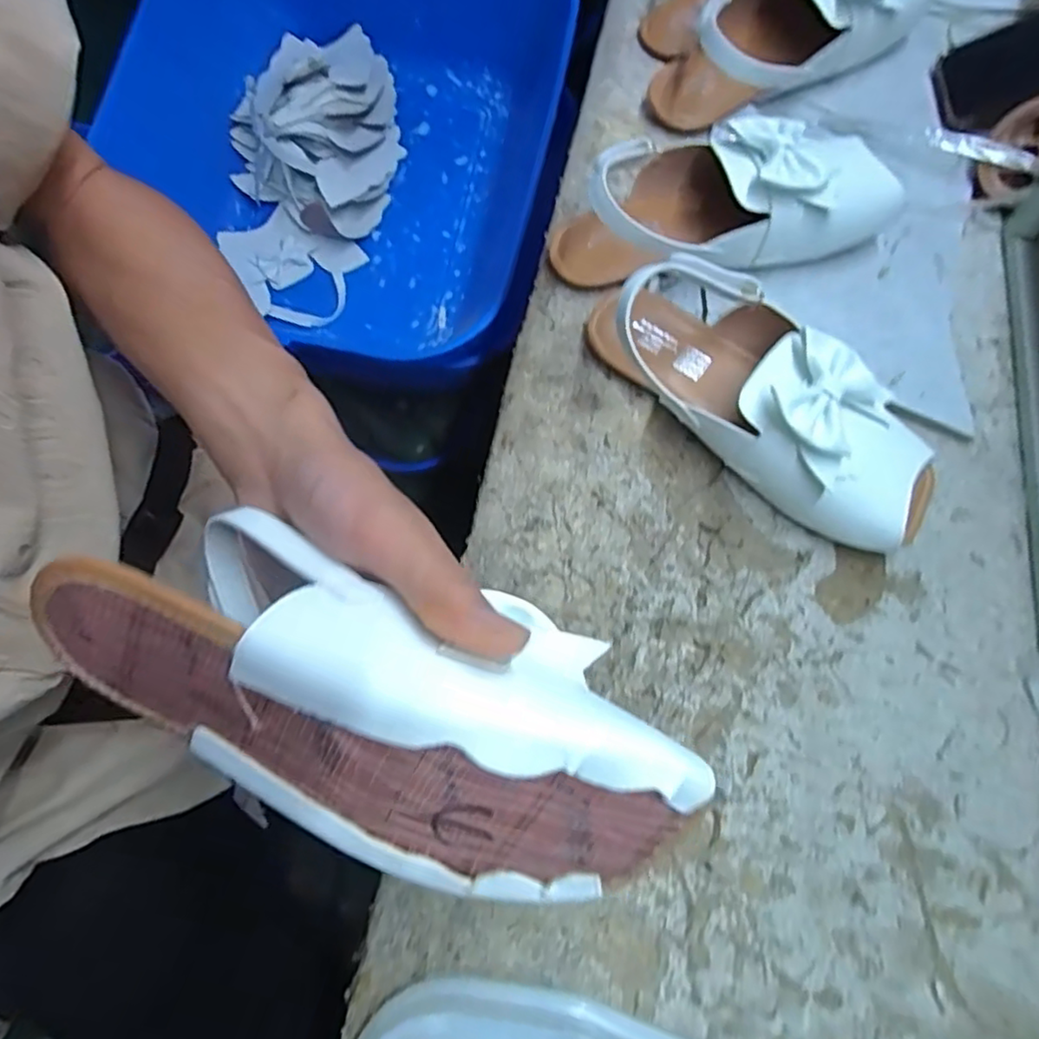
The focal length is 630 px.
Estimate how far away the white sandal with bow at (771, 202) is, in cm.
39.3
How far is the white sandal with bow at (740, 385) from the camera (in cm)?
34.8
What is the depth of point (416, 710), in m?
0.185
